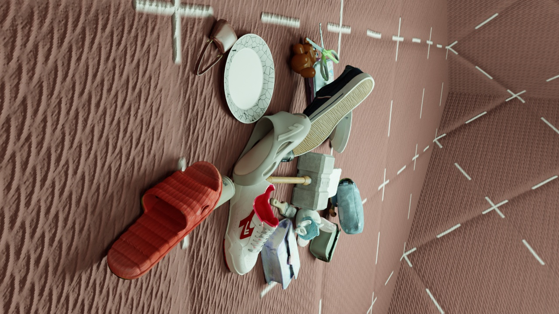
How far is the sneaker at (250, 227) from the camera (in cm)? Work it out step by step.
Edges: (258, 183), (244, 274)
Physical span across the view ≈ 21.0 cm
Span in the image = √((258 − 244)² + (274 − 183)²) = 92 px
Focal length ≈ 400 px
Distance = focal length × physical span / span in the image = 400 × 21.0 / 92 = 91.3 cm
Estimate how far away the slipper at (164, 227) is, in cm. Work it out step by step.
Edges: (108, 267), (216, 167)
Physical span across the view ≈ 24.3 cm
Span in the image = √((216 − 108)² + (267 − 167)²) = 147 px
Distance = focal length × physical span / span in the image = 400 × 24.3 / 147 = 66.1 cm
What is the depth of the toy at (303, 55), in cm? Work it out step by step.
Edges: (306, 38), (303, 77)
Physical span across the view ≈ 10.3 cm
Span in the image = √((306 − 303)² + (77 − 38)²) = 39 px
Distance = focal length × physical span / span in the image = 400 × 10.3 / 39 = 105.6 cm
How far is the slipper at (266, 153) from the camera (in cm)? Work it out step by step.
Edges: (300, 113), (235, 184)
Physical span across the view ≈ 22.0 cm
Span in the image = √((300 − 235)² + (184 − 113)²) = 96 px
Distance = focal length × physical span / span in the image = 400 × 22.0 / 96 = 91.7 cm
